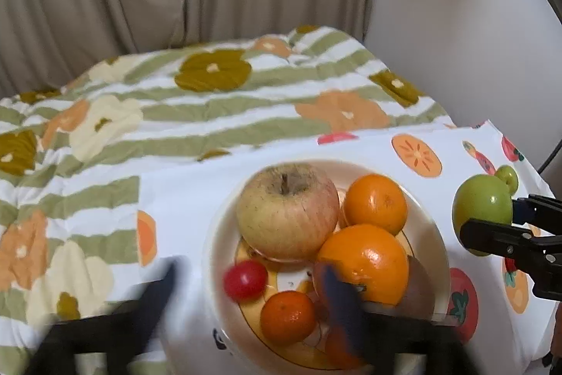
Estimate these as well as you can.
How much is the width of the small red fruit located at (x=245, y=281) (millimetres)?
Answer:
30
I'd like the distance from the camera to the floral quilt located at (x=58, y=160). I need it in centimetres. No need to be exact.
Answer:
51
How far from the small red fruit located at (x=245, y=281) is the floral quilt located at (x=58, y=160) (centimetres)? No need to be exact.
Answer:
68
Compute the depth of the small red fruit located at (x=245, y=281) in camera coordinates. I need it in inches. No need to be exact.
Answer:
6
